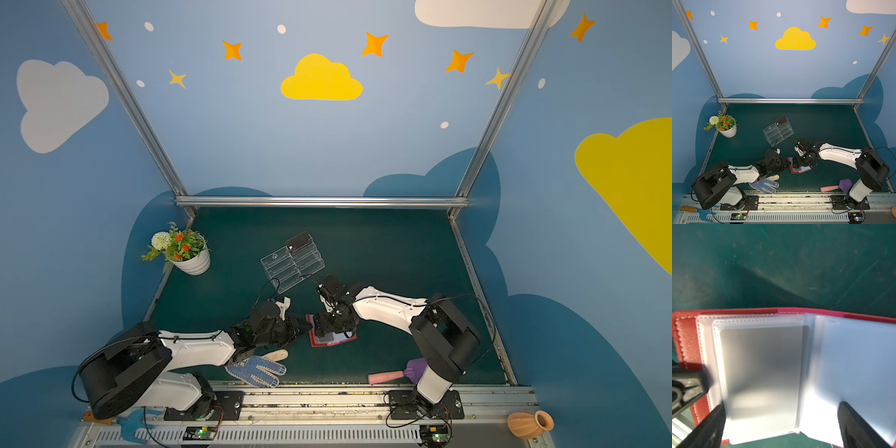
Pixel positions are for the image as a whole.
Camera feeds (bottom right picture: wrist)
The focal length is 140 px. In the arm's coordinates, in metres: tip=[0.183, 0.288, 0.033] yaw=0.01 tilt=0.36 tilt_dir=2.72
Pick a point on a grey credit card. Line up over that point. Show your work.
Grey credit card: at (762, 372)
Where the gripper would land: (784, 411)
Offset right in the image ~ -0.015 m
Offset up in the image ~ 0.030 m
Image right, in the arm's axes = (cos(yaw), sin(yaw)) = (cos(0.01), sin(0.01)) = (1.000, 0.010)
Image up, in the arm's axes = (-sin(yaw), cos(yaw)) = (-0.010, 1.000)
Move = offset right * image right + offset up * image up = -0.015 * (1.000, 0.010) + 0.030 * (-0.010, 1.000) = (-0.015, 0.030) m
New position = tip + move = (0.183, 0.288) + (-0.015, 0.030) = (0.168, 0.318) m
Distance to move = sqrt((-0.015)**2 + 0.030**2) = 0.034 m
Already lined up (within 0.02 m)? 0.034 >= 0.02, so no
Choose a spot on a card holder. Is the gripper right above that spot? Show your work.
Card holder: at (688, 339)
Where the gripper would land: (784, 411)
Offset right in the image ~ -0.055 m
Offset up in the image ~ 0.052 m
Image right, in the arm's axes = (cos(yaw), sin(yaw)) = (cos(0.01), sin(0.01)) = (1.000, 0.010)
Image up, in the arm's axes = (-sin(yaw), cos(yaw)) = (-0.010, 1.000)
Move = offset right * image right + offset up * image up = -0.055 * (1.000, 0.010) + 0.052 * (-0.010, 1.000) = (-0.056, 0.051) m
New position = tip + move = (0.183, 0.288) + (-0.056, 0.051) = (0.127, 0.339) m
Distance to move = sqrt((-0.056)**2 + 0.051**2) = 0.076 m
Lined up (within 0.02 m)? 0.076 >= 0.02, so no
